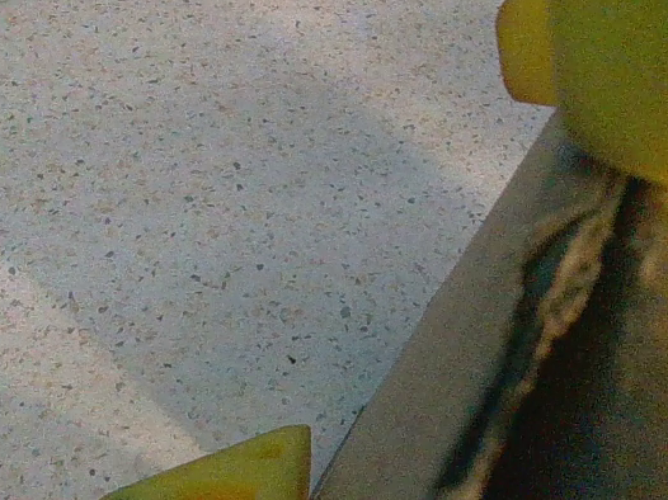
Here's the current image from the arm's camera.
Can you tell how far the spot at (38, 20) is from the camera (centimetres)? About 25.8 cm
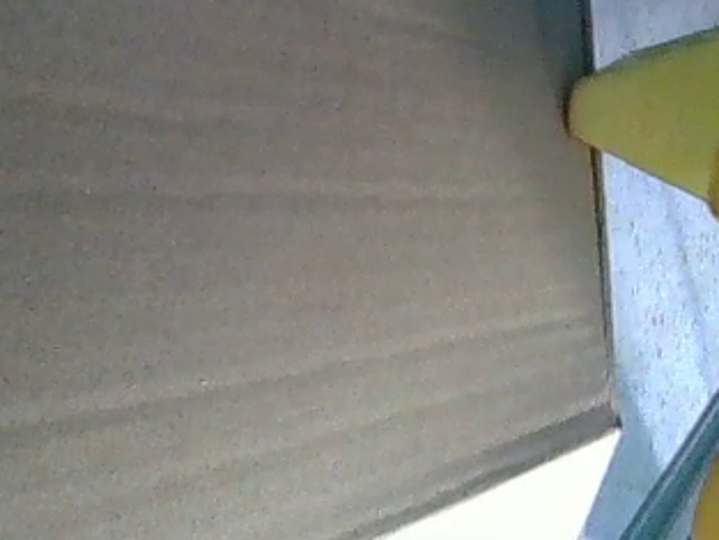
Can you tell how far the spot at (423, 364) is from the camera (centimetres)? About 20.0 cm
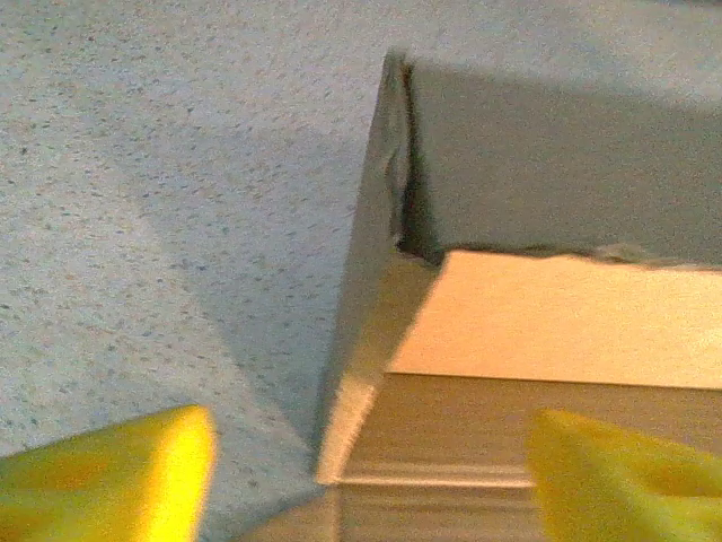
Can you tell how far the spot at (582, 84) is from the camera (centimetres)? About 35.3 cm
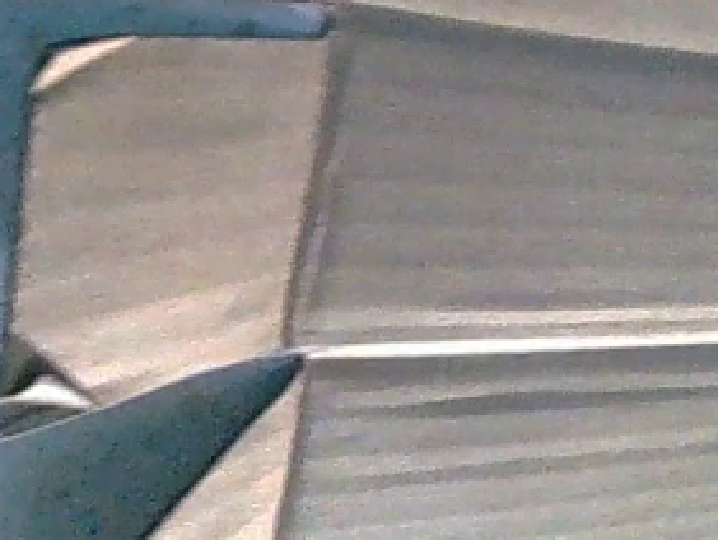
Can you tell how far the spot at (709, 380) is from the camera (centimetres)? About 19.1 cm
